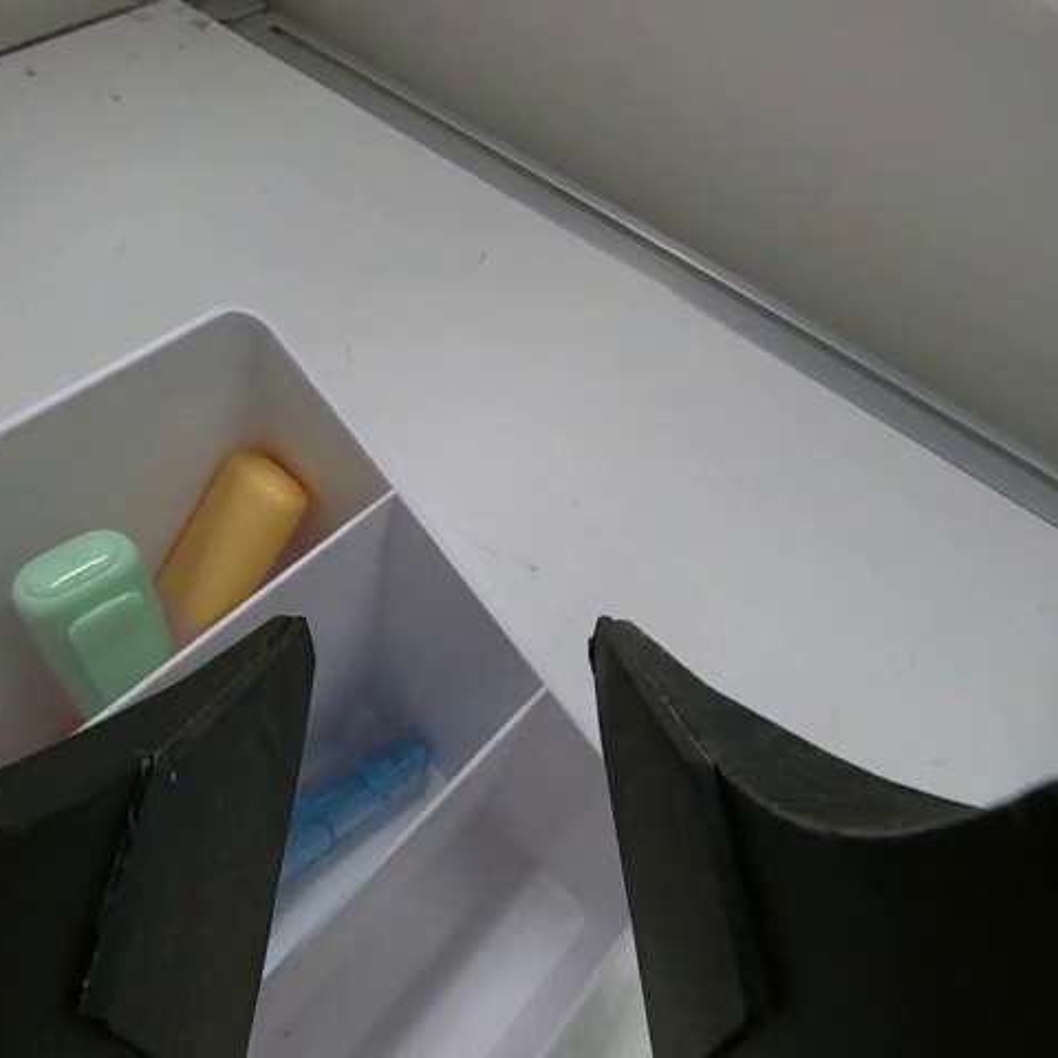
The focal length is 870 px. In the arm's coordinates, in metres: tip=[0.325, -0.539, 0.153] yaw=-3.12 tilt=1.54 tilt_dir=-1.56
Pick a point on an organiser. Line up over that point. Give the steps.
Organiser: pixel (450, 935)
Spot straight below the gripper: (395, 862)
Offset right in the picture ≈ 0.017 m
Offset up in the picture ≈ -0.020 m
Picture right, in the arm's axes = (cos(yaw), sin(yaw)) = (cos(-3.12), sin(-3.12)) = (-1.000, -0.022)
Picture up, in the arm's axes = (-sin(yaw), cos(yaw)) = (0.022, -1.000)
Move = offset right × picture right + offset up × picture up = 0.017 × (-1.000, -0.022) + (-0.020) × (0.022, -1.000) = (-0.017, 0.020) m
New position = tip + move = (0.325, -0.539) + (-0.017, 0.020) = (0.308, -0.519) m
Distance to move = √((-0.017)² + 0.020²) = 0.026 m
Already lined up (within 0.02 m)? 0.026 ≥ 0.02, so no
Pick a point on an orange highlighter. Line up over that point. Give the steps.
Orange highlighter: pixel (250, 508)
Spot straight below the gripper: (395, 862)
Offset right in the picture ≈ -0.045 m
Offset up in the picture ≈ 0.053 m
Picture right, in the arm's axes = (cos(yaw), sin(yaw)) = (cos(-3.12), sin(-3.12)) = (-1.000, -0.022)
Picture up, in the arm's axes = (-sin(yaw), cos(yaw)) = (0.022, -1.000)
Move = offset right × picture right + offset up × picture up = -0.045 × (-1.000, -0.022) + 0.053 × (0.022, -1.000) = (0.046, -0.052) m
New position = tip + move = (0.325, -0.539) + (0.046, -0.052) = (0.371, -0.591) m
Distance to move = √(0.046² + (-0.052)²) = 0.069 m
Already lined up (within 0.02 m)? 0.069 ≥ 0.02, so no
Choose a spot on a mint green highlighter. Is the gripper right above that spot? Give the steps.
Mint green highlighter: pixel (84, 596)
Spot straight below the gripper: (395, 862)
Offset right in the picture ≈ -0.065 m
Offset up in the picture ≈ 0.007 m
Picture right, in the arm's axes = (cos(yaw), sin(yaw)) = (cos(-3.12), sin(-3.12)) = (-1.000, -0.022)
Picture up, in the arm's axes = (-sin(yaw), cos(yaw)) = (0.022, -1.000)
Move = offset right × picture right + offset up × picture up = -0.065 × (-1.000, -0.022) + 0.007 × (0.022, -1.000) = (0.065, -0.006) m
New position = tip + move = (0.325, -0.539) + (0.065, -0.006) = (0.390, -0.545) m
Distance to move = √(0.065² + (-0.006)²) = 0.065 m
Lined up (within 0.02 m)? 0.065 ≥ 0.02, so no
